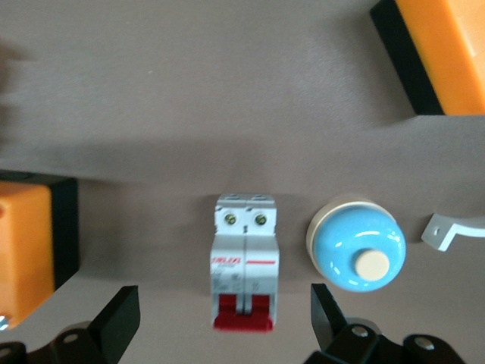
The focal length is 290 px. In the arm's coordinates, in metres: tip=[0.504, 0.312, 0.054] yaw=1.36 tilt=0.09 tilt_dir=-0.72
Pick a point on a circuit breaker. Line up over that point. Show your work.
Circuit breaker: at (244, 262)
Where the gripper would land: (224, 290)
Error right in the picture ≈ 0.011 m
Error up in the picture ≈ 0.020 m
Picture right, in the arm's axes = (cos(yaw), sin(yaw)) = (cos(1.36), sin(1.36)) = (0.209, 0.978)
Picture up, in the arm's axes = (-sin(yaw), cos(yaw)) = (-0.978, 0.209)
Move = error right * picture right + error up * picture up = 0.011 * (0.209, 0.978) + 0.020 * (-0.978, 0.209) = (-0.017, 0.015) m
Goal = tip + move = (0.504, 0.312) + (-0.017, 0.015) = (0.487, 0.327) m
Distance to move = sqrt((-0.017)^2 + 0.015^2) = 0.023 m
Lined up before the move (within 0.02 m)? 0.023 >= 0.02, so no
